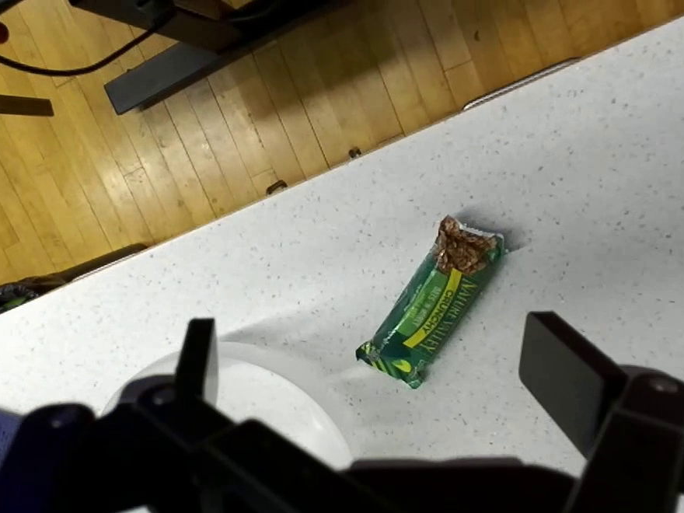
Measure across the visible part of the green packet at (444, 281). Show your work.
True size ≈ 12.5 cm
Edge pixels: (385, 372), (478, 231)
Size in pixels = √((478 - 385)² + (372 - 231)²) = 169 px
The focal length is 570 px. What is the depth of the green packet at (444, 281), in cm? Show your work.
Depth = focal length × true size / size in pixels = 570 × 12.5 / 169 = 42.2 cm
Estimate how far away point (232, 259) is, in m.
0.460
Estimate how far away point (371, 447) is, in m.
0.475
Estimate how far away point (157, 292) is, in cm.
48.0
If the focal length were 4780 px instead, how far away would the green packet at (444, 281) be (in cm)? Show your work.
Depth = focal length × true size / size in pixels = 4780 × 12.5 / 169 = 353.6 cm
